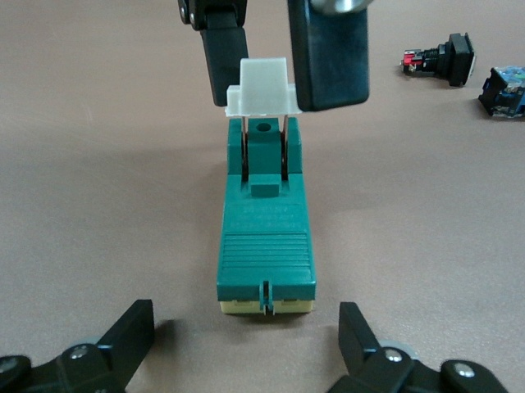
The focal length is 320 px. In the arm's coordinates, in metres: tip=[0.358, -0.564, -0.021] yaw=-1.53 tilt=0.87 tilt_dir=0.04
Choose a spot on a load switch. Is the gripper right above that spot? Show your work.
Load switch: pixel (265, 237)
Spot straight below the gripper: (245, 320)
Error right in the image: about 0.011 m
Error up in the image: about 0.022 m
Image right, in the arm's axes = (cos(yaw), sin(yaw)) = (cos(-1.53), sin(-1.53)) = (0.041, -0.999)
Image up, in the arm's axes = (-sin(yaw), cos(yaw)) = (0.999, 0.041)
Move = error right * image right + error up * image up = 0.011 * (0.041, -0.999) + 0.022 * (0.999, 0.041) = (0.022, -0.010) m
Goal = tip + move = (0.358, -0.564) + (0.022, -0.010) = (0.380, -0.574) m
Distance to move = sqrt(0.022^2 + (-0.010)^2) = 0.024 m
Lined up (within 0.02 m)? 0.024 >= 0.02, so no
